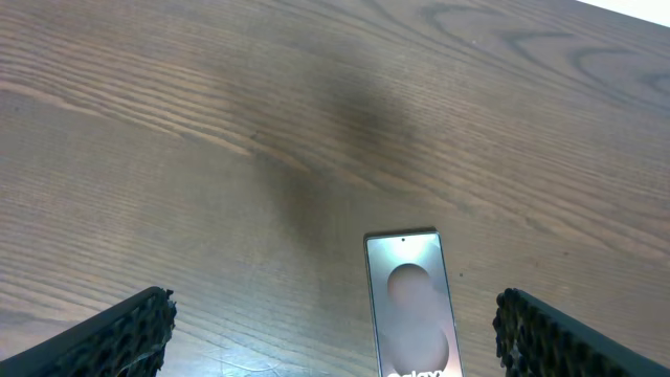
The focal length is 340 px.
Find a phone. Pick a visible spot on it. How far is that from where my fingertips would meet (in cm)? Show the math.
Where the fingertips would meet: at (334, 309), depth ≈ 9.5 cm
Phone: at (410, 297), depth ≈ 32.2 cm
Ahead = object depth − fingertip depth = 32.2 − 9.5 = 22.7 cm
Right of the fingertips ≈ 7.0 cm
Down from the fingertips ≈ 7.0 cm
Distance = √(ahead² + right² + down²) = √(22.7² + 7.0² + 7.0²) = 24.8 cm
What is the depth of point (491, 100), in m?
0.411
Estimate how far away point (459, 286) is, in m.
0.340
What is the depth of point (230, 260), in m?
0.322
